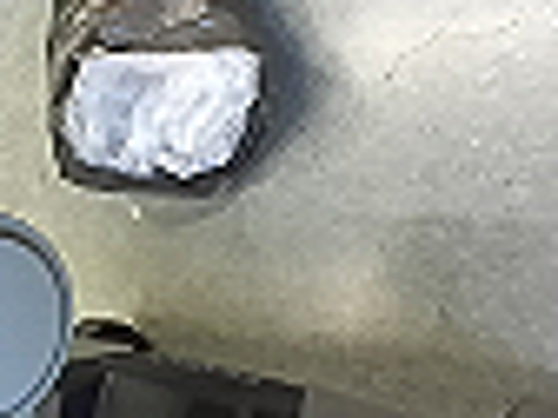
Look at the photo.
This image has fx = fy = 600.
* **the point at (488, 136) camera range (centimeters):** 60.5
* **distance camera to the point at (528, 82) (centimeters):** 58.9
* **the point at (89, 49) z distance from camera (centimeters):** 61.1
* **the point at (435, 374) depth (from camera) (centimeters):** 61.6
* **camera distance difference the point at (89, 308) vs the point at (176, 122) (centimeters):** 23.7
